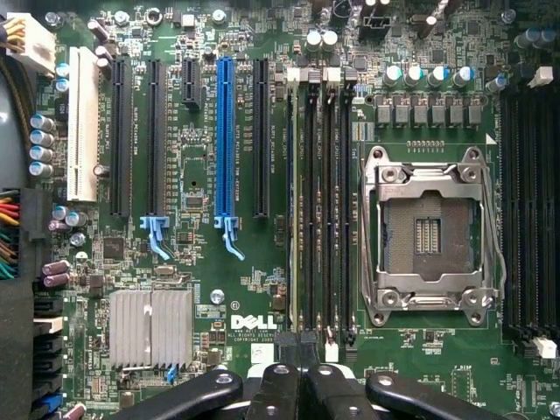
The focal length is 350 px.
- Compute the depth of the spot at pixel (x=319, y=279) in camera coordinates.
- 198 mm
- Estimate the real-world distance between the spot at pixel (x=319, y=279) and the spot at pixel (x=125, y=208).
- 119 mm
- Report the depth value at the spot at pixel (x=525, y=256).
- 195 mm
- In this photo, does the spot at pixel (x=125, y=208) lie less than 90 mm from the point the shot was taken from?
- Nope
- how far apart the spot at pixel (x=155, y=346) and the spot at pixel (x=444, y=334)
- 166 mm
